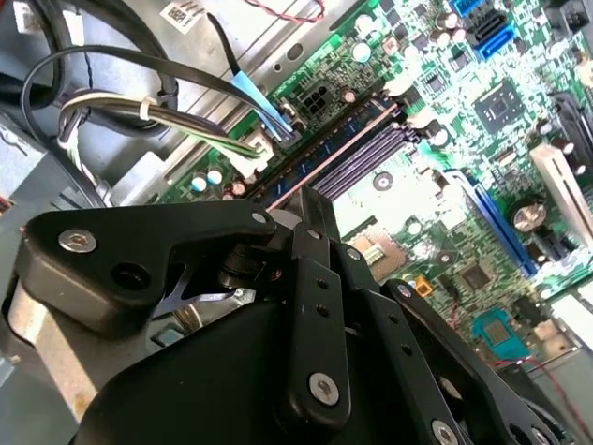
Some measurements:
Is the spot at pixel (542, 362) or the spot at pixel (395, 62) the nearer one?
spot at pixel (395, 62)
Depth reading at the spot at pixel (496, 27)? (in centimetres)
17.1
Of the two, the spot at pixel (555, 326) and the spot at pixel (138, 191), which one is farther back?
spot at pixel (555, 326)
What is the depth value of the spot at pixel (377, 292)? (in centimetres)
10.9
